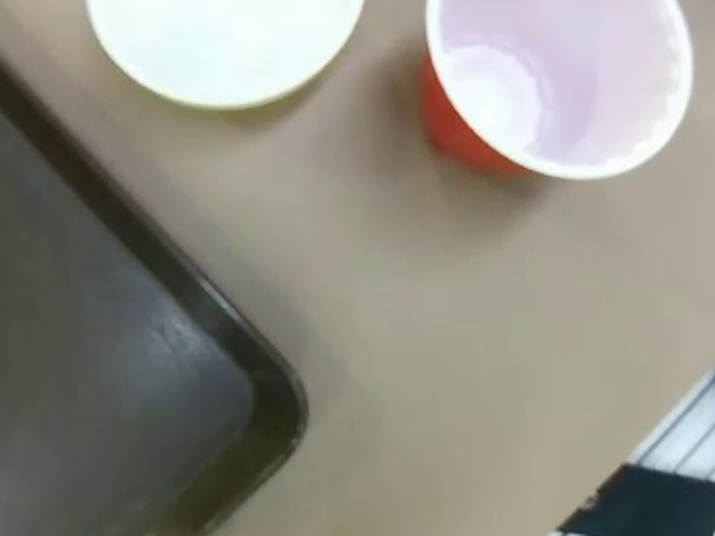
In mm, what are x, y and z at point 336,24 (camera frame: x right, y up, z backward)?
(-7, 97, -267)

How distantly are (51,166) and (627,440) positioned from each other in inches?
11.72

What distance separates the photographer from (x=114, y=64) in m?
0.284

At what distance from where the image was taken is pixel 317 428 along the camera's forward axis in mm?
304

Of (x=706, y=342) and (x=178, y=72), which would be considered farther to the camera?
(x=706, y=342)

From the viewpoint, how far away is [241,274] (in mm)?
298

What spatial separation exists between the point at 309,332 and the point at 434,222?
0.073m

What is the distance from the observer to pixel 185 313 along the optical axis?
0.959 ft

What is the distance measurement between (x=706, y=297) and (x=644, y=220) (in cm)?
5.4

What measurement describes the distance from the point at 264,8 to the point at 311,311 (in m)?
0.129

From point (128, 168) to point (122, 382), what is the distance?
0.094 meters

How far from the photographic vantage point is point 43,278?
28.4 cm

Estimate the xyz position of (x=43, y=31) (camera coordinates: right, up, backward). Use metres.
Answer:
(-0.142, 0.112, -0.288)

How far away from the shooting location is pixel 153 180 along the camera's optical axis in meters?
0.291

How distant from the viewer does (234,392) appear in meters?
0.298

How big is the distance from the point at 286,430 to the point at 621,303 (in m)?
0.168

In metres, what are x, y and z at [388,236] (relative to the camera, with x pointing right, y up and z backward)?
(0.013, 0.014, -0.302)

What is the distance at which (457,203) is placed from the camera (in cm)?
30.4

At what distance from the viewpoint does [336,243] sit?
0.300 metres
